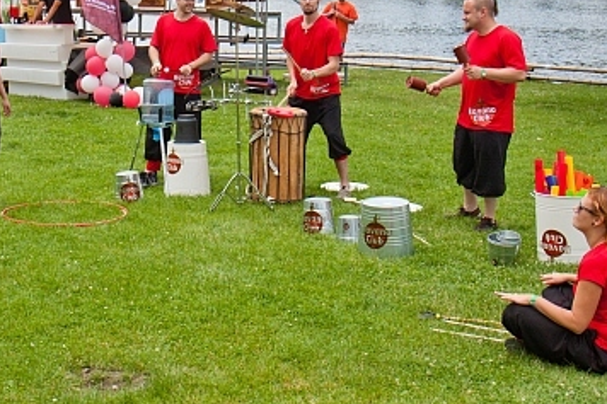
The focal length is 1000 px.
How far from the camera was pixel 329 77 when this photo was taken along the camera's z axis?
28.5 ft

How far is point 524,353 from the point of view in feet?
18.0

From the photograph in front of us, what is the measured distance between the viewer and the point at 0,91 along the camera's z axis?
8108mm

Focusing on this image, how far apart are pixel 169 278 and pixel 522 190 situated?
431 cm

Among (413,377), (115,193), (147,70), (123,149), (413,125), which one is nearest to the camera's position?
(413,377)

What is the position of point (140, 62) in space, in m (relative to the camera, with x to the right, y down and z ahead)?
(-2.91, -2.50, 17.64)

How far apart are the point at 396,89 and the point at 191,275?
38.3 feet

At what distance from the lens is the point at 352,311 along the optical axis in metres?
6.02

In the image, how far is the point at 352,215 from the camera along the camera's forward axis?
7.50m

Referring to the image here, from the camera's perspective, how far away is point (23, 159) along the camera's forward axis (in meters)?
10.3

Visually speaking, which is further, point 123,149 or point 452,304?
point 123,149

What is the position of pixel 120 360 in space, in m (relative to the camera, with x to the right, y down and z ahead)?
(-0.95, 0.82, 5.15)

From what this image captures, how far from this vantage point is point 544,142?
12.2 metres

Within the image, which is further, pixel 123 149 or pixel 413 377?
pixel 123 149

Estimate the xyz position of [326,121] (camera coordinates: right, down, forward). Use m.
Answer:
(0.19, -0.70, 8.74)

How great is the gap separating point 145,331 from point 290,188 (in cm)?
321

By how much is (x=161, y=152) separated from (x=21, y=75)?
7207 mm

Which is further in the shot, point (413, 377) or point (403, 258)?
point (403, 258)

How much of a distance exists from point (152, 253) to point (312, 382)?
7.68ft

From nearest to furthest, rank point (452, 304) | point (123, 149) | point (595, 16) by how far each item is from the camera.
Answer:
point (452, 304) → point (123, 149) → point (595, 16)

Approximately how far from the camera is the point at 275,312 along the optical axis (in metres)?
5.95

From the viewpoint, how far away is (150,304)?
235 inches

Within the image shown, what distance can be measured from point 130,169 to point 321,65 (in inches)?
90.1
